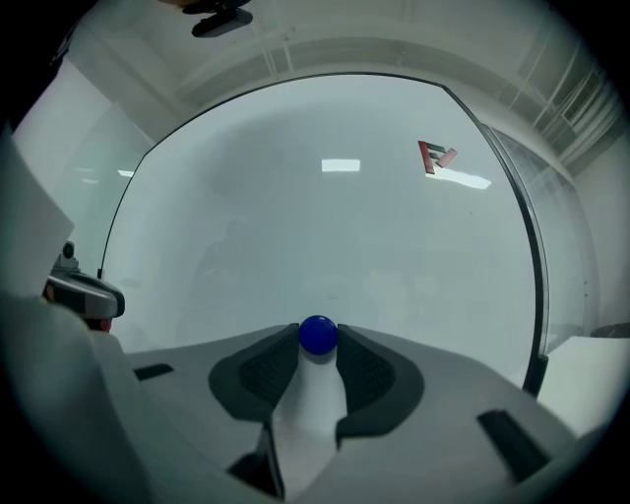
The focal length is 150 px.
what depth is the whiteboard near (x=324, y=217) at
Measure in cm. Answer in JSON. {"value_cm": 13.6}
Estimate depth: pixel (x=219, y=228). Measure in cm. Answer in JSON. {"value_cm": 15.9}
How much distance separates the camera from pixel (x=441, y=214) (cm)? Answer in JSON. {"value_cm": 11.6}
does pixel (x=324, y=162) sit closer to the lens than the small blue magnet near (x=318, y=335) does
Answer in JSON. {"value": false}
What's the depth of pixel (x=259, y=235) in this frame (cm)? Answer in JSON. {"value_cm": 14.4}
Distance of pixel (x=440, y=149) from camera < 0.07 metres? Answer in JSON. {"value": false}
